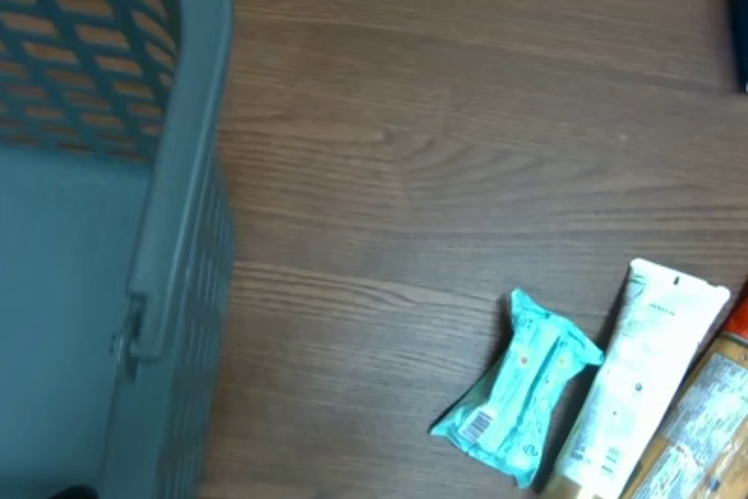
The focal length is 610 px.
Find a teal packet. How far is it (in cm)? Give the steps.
Pixel: (495, 424)
Endpoints: (478, 459), (563, 318)
Apparent size = sqrt((563 - 478)^2 + (459 - 318)^2) = 165 px
Physical size ≈ 12.2 cm
Depth = focal length * physical size / apparent size = 610 * 12.2 / 165 = 45.1 cm
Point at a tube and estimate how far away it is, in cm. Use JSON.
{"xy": [673, 302], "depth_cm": 46.3}
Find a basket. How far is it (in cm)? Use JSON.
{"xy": [25, 218], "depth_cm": 45.1}
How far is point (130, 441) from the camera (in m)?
0.205
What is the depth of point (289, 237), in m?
0.474
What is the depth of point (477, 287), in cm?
48.3
